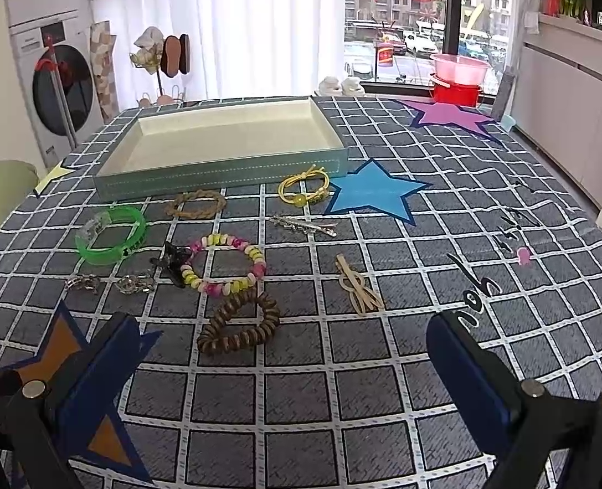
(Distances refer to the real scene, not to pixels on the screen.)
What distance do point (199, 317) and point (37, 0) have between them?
1.78 meters

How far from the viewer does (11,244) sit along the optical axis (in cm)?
28.6

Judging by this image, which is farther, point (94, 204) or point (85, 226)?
point (94, 204)

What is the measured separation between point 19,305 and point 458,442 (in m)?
0.35

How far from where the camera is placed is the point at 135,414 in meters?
0.17

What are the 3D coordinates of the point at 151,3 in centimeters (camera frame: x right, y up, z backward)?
(-89.6, 145.5, -153.4)

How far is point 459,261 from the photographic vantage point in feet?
0.89

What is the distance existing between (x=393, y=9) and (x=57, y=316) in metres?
2.25

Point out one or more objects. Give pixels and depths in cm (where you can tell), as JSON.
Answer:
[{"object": "brown coil hair tie", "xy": [242, 323]}, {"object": "gold clip", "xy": [359, 284], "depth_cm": 25.6}, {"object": "bead bracelet", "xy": [226, 264]}, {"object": "green bangle", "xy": [111, 234]}, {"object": "silver clip", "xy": [303, 226], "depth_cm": 30.7}, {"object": "yellow hair tie", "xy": [303, 186]}]

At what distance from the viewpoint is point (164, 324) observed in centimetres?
22.5

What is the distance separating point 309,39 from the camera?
5.558ft

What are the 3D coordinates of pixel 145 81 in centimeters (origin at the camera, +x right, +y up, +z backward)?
(-98.9, 103.6, -183.5)

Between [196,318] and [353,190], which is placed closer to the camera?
[196,318]

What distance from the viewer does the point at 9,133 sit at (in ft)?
2.53

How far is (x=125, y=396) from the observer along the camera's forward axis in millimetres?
179

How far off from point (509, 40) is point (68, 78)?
2682 mm

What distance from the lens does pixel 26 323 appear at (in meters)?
0.21

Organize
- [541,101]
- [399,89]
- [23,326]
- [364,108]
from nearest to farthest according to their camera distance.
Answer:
[23,326]
[364,108]
[541,101]
[399,89]
